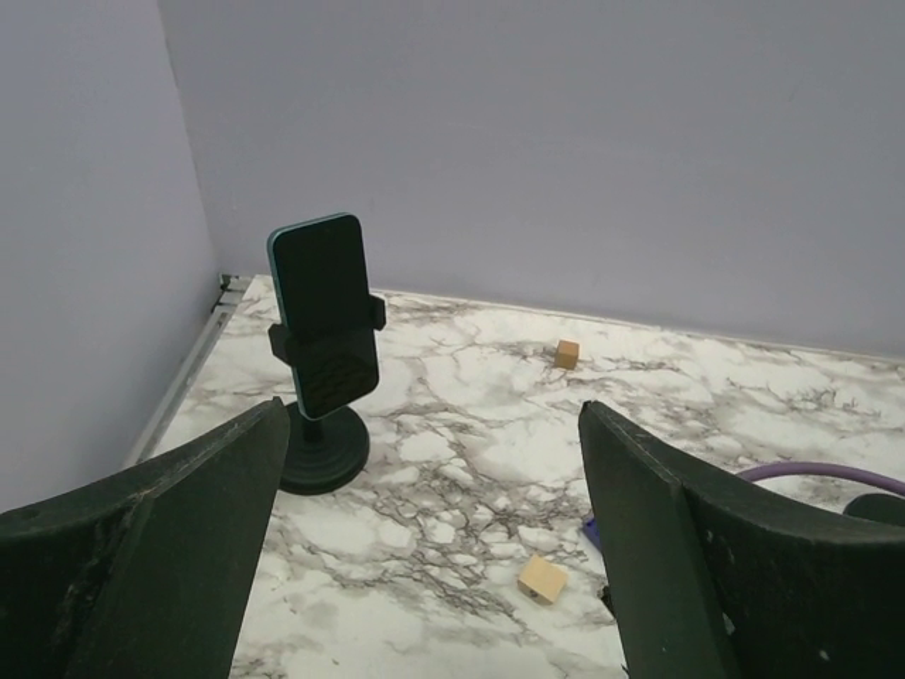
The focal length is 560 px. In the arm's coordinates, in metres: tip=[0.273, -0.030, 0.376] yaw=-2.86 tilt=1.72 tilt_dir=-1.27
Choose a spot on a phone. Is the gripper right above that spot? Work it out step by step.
Phone: at (321, 304)
Going straight down, the gripper lands: below the picture
Offset right in the picture ≈ -0.072 m
Offset up in the picture ≈ 0.215 m
Picture right, in the arm's axes = (cos(yaw), sin(yaw)) = (cos(-2.86), sin(-2.86)) = (-0.961, -0.278)
Picture up, in the arm's axes = (-sin(yaw), cos(yaw)) = (0.278, -0.961)
Move = offset right × picture right + offset up × picture up = -0.072 × (-0.961, -0.278) + 0.215 × (0.278, -0.961) = (0.129, -0.187) m
Goal = tip + move = (0.273, -0.030) + (0.129, -0.187) = (0.402, -0.217) m
Distance to move = √(0.129² + (-0.187)²) = 0.227 m
Lined up (within 0.02 m)? 0.227 ≥ 0.02, so no
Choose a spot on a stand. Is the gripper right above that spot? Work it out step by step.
Stand: at (324, 456)
Going straight down, the gripper lands: below the picture
Offset right in the picture ≈ -0.081 m
Offset up in the picture ≈ 0.235 m
Picture right, in the arm's axes = (cos(yaw), sin(yaw)) = (cos(-2.86), sin(-2.86)) = (-0.961, -0.278)
Picture up, in the arm's axes = (-sin(yaw), cos(yaw)) = (0.278, -0.961)
Move = offset right × picture right + offset up × picture up = -0.081 × (-0.961, -0.278) + 0.235 × (0.278, -0.961) = (0.143, -0.203) m
Goal = tip + move = (0.273, -0.030) + (0.143, -0.203) = (0.416, -0.233) m
Distance to move = √(0.143² + (-0.203)²) = 0.248 m
Lined up (within 0.02 m)? 0.248 ≥ 0.02, so no
